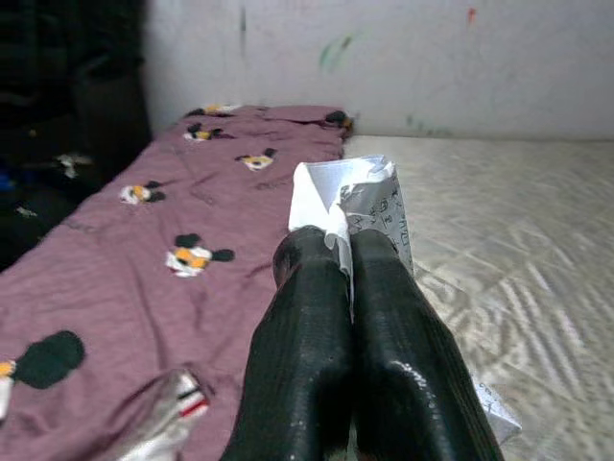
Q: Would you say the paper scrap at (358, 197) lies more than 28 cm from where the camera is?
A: Nope
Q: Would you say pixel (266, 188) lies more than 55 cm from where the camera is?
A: Yep
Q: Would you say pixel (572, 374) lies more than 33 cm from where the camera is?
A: Yep
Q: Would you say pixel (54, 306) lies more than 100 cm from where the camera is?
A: Nope
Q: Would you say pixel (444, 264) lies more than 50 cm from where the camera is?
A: Yep
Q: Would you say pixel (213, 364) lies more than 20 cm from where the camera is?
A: Yep
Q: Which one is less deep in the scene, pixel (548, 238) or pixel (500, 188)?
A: pixel (548, 238)
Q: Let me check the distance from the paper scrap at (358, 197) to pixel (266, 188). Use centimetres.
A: 85.0
